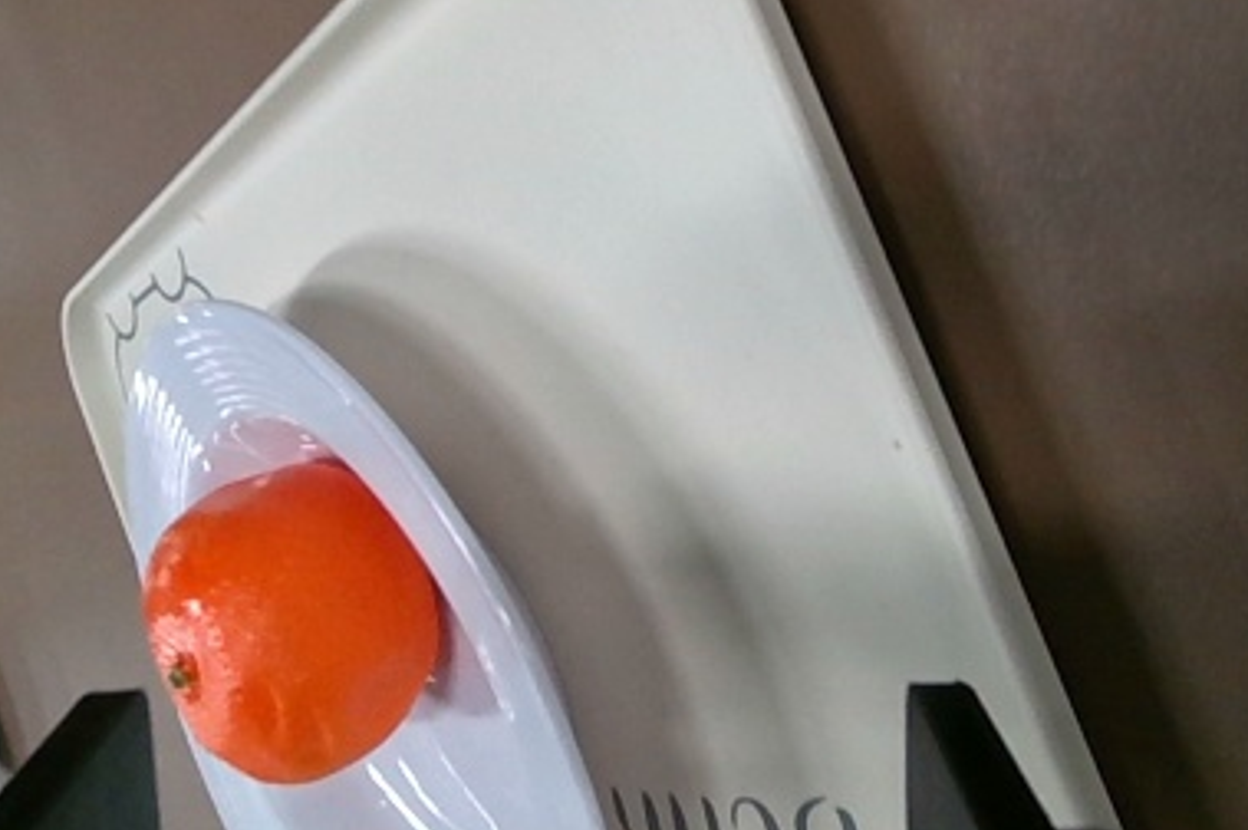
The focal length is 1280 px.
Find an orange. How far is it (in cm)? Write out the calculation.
Location: (291, 610)
Endpoints: (227, 488), (361, 756)
Size in pixels = √((361 − 227)² + (756 − 488)²) = 300 px
Real size ≈ 7.1 cm
Depth = focal length × real size / size in pixels = 1280 × 7.1 / 300 = 30.3 cm
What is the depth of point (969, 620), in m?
0.193
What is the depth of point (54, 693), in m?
0.712
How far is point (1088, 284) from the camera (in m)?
0.171
